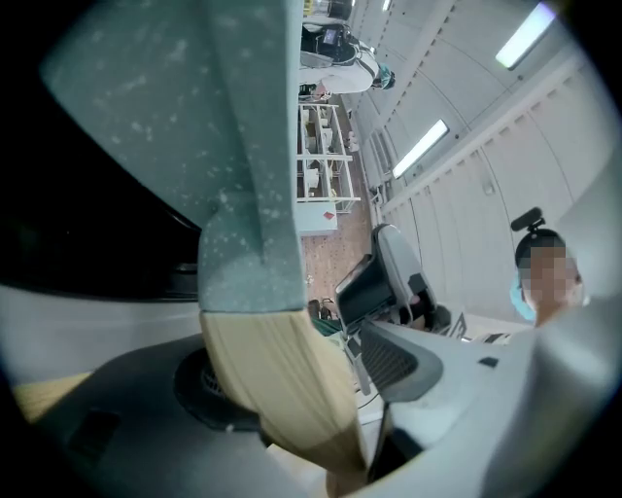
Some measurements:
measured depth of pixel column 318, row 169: 3001 mm
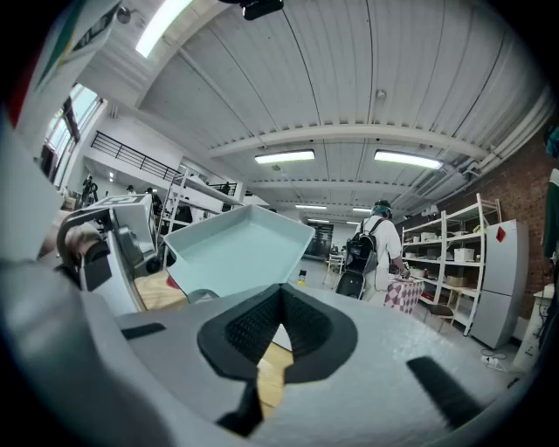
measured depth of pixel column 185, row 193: 6303 mm
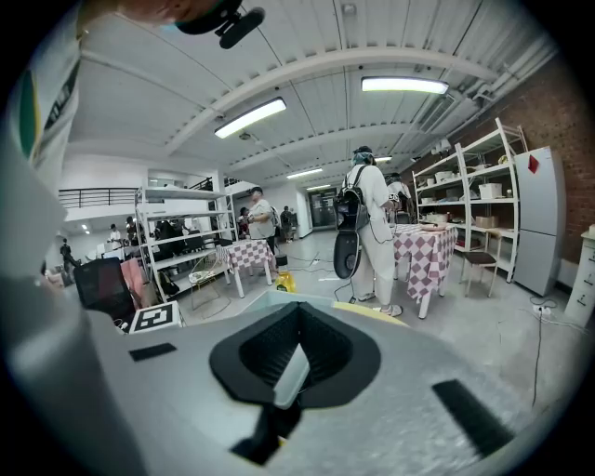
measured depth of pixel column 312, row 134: 2982 mm
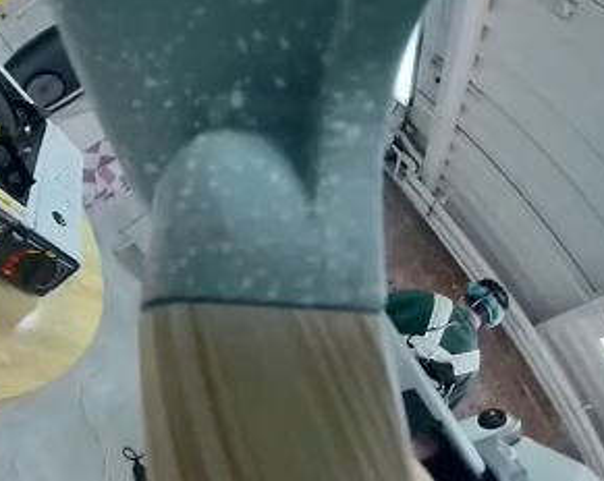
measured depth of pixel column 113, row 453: 1040 mm
